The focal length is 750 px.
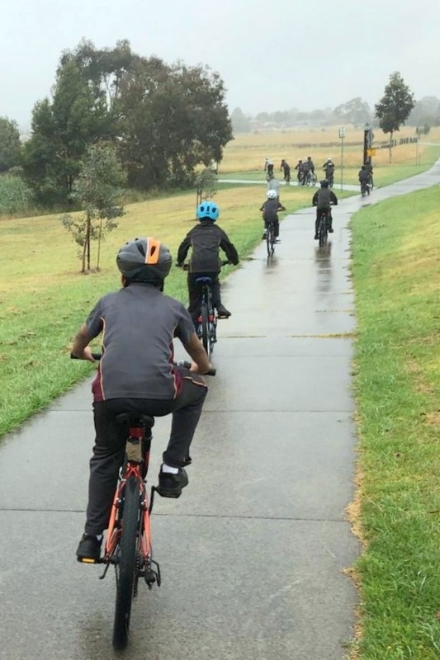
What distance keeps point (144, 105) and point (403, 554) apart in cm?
5846

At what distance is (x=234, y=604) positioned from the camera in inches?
138

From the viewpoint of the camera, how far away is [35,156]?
178 ft

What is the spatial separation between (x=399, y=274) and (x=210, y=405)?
7.51m

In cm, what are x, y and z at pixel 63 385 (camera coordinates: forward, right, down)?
(740, -154, 55)

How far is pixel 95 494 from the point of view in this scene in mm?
3404

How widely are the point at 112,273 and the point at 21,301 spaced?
4414mm

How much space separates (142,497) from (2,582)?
1052 mm

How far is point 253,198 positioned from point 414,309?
32977 millimetres

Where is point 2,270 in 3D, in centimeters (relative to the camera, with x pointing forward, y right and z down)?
(2267, -657, -181)

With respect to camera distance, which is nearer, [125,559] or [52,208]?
[125,559]

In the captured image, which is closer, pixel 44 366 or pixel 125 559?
pixel 125 559

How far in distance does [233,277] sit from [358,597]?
1121 centimetres

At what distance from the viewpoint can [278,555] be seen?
3936 millimetres

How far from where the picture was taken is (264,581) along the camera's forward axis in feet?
12.1

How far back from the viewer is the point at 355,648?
311 centimetres

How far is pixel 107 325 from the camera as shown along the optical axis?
11.0 feet

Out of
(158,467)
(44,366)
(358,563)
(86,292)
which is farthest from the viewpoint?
(86,292)

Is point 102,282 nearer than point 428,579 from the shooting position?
No

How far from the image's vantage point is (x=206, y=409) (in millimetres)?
6625

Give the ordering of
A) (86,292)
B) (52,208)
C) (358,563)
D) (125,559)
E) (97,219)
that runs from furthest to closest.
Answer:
(52,208)
(97,219)
(86,292)
(358,563)
(125,559)

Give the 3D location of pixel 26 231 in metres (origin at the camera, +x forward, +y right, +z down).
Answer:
(39.16, -10.11, -5.14)

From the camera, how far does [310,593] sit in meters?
3.57
